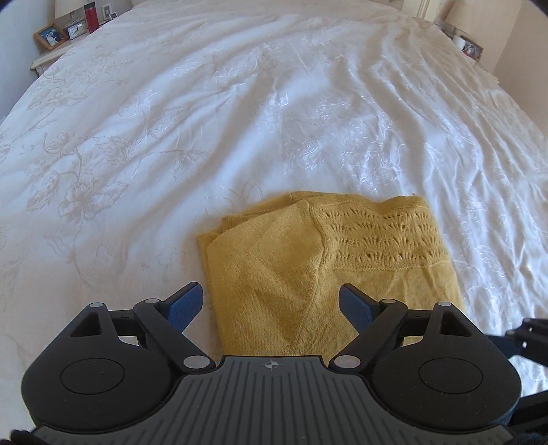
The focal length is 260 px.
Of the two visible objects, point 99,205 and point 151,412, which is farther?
point 99,205

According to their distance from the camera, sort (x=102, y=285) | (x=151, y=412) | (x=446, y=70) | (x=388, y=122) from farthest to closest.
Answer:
1. (x=446, y=70)
2. (x=388, y=122)
3. (x=102, y=285)
4. (x=151, y=412)

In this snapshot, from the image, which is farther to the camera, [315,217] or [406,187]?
[406,187]

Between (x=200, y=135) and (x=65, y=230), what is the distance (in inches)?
7.23

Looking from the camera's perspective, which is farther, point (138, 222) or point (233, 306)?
point (138, 222)

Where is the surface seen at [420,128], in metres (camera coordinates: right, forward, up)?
(0.229, 0.322, 0.153)

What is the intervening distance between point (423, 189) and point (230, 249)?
23.9cm

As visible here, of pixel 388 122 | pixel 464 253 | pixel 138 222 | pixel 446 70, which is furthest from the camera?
pixel 446 70

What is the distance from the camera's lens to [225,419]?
0.041m

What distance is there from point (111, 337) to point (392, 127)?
39.0 centimetres

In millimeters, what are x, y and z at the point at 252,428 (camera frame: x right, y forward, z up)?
(-4, 39, -40)

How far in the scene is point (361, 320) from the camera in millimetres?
109

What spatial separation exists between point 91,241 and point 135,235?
0.049 m

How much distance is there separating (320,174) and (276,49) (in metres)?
0.344

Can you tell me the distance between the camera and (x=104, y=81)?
1.070ft

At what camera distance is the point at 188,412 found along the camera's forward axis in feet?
0.138

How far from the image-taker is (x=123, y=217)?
0.214 metres

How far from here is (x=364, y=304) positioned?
108 mm

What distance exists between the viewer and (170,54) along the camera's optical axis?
0.379 m

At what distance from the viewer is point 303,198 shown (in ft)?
0.768

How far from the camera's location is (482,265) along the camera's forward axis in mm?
232

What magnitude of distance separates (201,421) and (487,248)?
360 mm

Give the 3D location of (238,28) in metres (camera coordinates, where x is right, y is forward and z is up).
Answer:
(-0.079, 0.467, 0.474)
